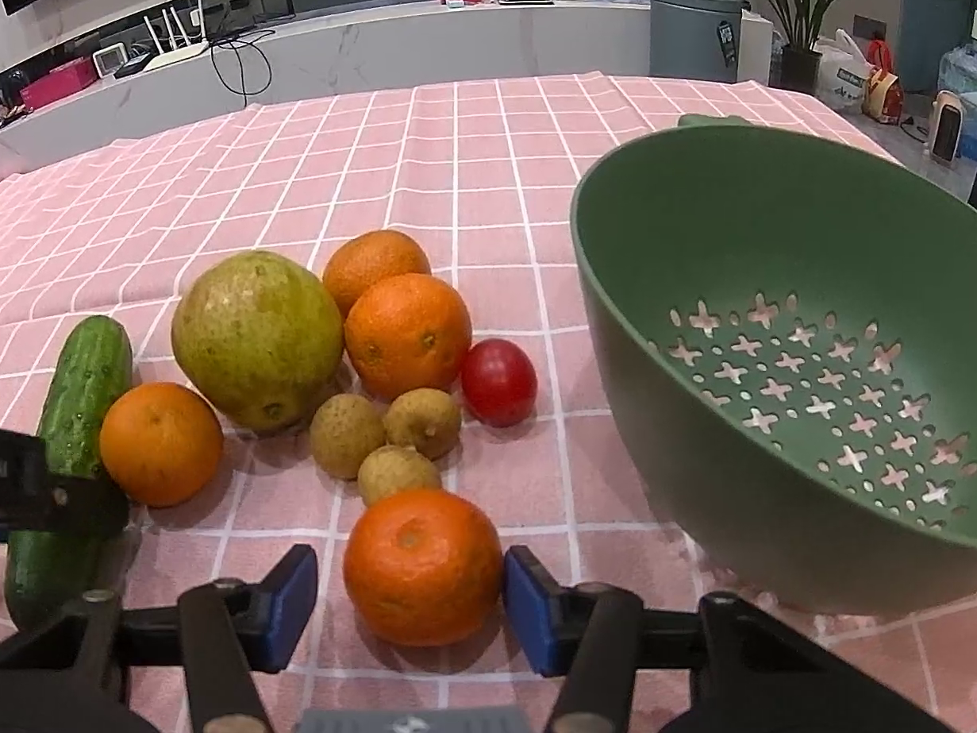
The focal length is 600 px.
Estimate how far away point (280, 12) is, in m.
1.551
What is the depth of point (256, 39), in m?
1.410
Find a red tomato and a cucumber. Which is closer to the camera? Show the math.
Red tomato: pixel (497, 376), depth ≈ 20.3 cm
Cucumber: pixel (51, 569), depth ≈ 16.0 cm
Depths: 16.0 < 20.3
Closer: cucumber
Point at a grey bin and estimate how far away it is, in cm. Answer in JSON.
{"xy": [695, 21], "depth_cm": 109.6}
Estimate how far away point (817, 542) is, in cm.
10.0
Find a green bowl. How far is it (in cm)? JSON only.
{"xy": [823, 347], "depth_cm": 21.7}
